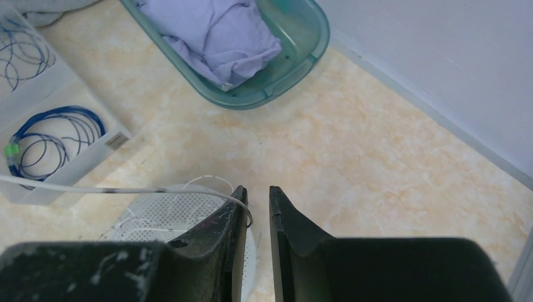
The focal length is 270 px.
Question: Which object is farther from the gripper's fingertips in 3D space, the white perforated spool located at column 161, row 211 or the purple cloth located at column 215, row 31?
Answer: The purple cloth

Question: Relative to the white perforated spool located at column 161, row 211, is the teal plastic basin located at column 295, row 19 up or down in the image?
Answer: Up

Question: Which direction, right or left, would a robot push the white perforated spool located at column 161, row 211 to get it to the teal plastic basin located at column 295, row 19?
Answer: Right

